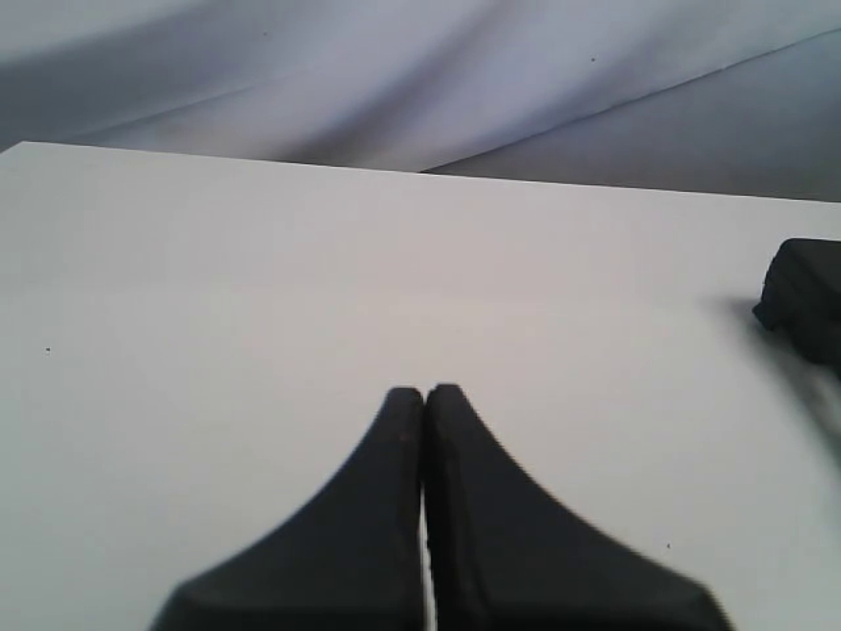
* **tool tip to the black carrying case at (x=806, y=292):** 40 cm
